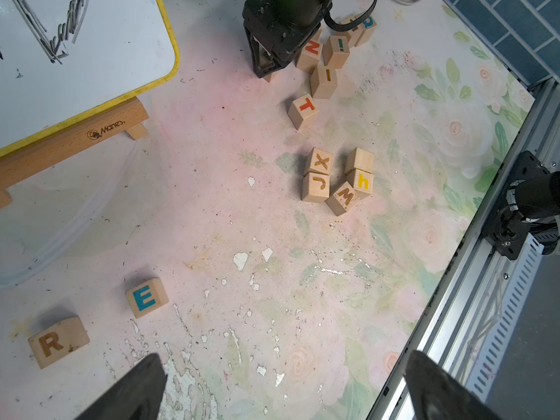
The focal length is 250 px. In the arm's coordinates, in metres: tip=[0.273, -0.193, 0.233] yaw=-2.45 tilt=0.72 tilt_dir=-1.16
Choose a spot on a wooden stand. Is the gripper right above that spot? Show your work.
Wooden stand: pixel (40, 156)
Where the gripper would land: (242, 298)
Gap right in the image: about -0.199 m
Gap up in the image: about 0.131 m
Image right, in the arm's axes = (cos(yaw), sin(yaw)) = (cos(-2.45), sin(-2.45)) = (-0.770, -0.638)
Image up, in the arm's axes = (-sin(yaw), cos(yaw)) = (0.638, -0.770)
Move = gap right * image right + gap up * image up = -0.199 * (-0.770, -0.638) + 0.131 * (0.638, -0.770) = (0.237, 0.026) m
New position = tip + move = (0.273, -0.193) + (0.237, 0.026) = (0.510, -0.167) m
Distance to move = sqrt(0.237^2 + 0.026^2) = 0.238 m
Lined up (within 0.02 m)? 0.238 >= 0.02, so no
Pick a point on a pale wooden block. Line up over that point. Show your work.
Pale wooden block: pixel (315, 182)
Where the gripper would land: (242, 298)
Gap right in the image: about 0.087 m
Gap up in the image: about 0.135 m
Image right, in the arm's axes = (cos(yaw), sin(yaw)) = (cos(-2.45), sin(-2.45)) = (-0.770, -0.638)
Image up, in the arm's axes = (-sin(yaw), cos(yaw)) = (0.638, -0.770)
Move = gap right * image right + gap up * image up = 0.087 * (-0.770, -0.638) + 0.135 * (0.638, -0.770) = (0.019, -0.159) m
New position = tip + move = (0.273, -0.193) + (0.019, -0.159) = (0.292, -0.352) m
Distance to move = sqrt(0.019^2 + (-0.159)^2) = 0.160 m
Lined up before moving (within 0.02 m)? 0.160 >= 0.02, so no
